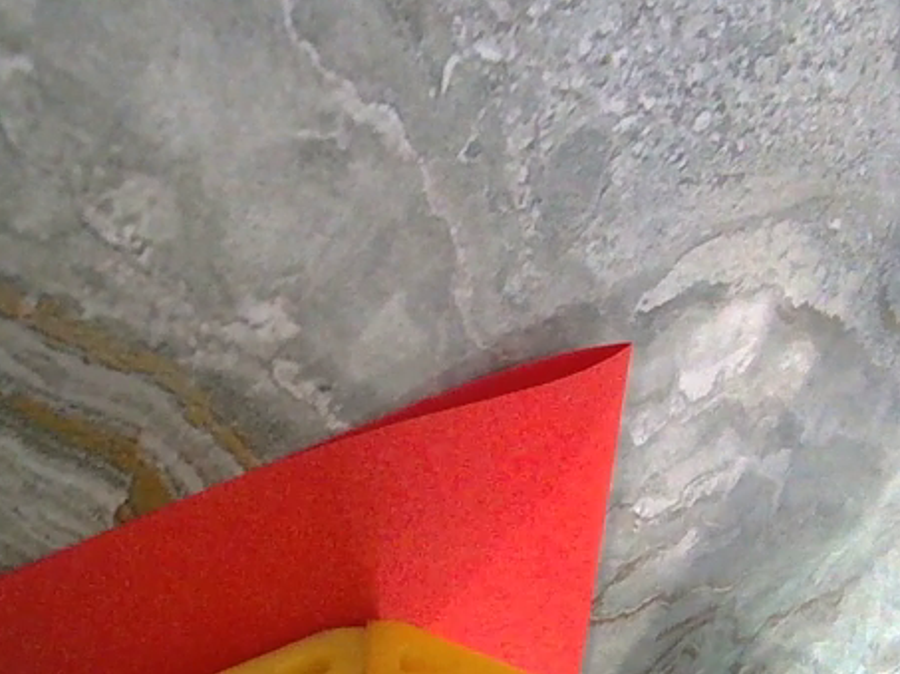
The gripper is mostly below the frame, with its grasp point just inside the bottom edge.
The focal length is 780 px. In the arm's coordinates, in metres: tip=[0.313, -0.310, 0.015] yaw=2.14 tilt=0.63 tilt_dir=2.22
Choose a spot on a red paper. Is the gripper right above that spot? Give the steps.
Red paper: pixel (448, 519)
Spot straight below the gripper: (354, 664)
Offset right in the picture ~ 0.011 m
Offset up in the picture ~ 0.017 m
Picture right, in the arm's axes = (cos(yaw), sin(yaw)) = (cos(2.14), sin(2.14)) = (-0.539, 0.842)
Picture up, in the arm's axes = (-sin(yaw), cos(yaw)) = (-0.842, -0.539)
Move = offset right * picture right + offset up * picture up = 0.011 * (-0.539, 0.842) + 0.017 * (-0.842, -0.539) = (-0.020, 0.000) m
New position = tip + move = (0.313, -0.310) + (-0.020, 0.000) = (0.293, -0.310) m
Distance to move = sqrt((-0.020)**2 + 0.000**2) = 0.02000 m
Lined up (within 0.02 m)? 0.02000 >= 0.02, so no
